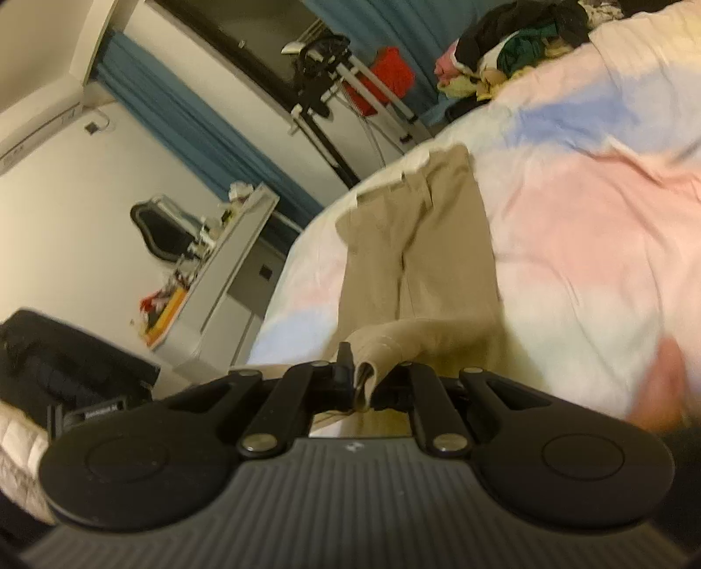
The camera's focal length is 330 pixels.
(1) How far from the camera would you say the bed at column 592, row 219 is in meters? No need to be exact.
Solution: Around 0.3 m
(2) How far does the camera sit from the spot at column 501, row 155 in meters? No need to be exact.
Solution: Around 0.5 m
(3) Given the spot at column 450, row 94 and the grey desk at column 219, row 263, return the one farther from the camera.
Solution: The grey desk at column 219, row 263
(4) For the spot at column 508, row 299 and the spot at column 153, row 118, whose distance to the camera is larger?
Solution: The spot at column 153, row 118
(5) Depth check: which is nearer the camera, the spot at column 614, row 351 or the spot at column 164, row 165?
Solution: The spot at column 614, row 351
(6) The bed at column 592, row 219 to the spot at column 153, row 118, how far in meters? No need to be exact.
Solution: Around 2.4 m
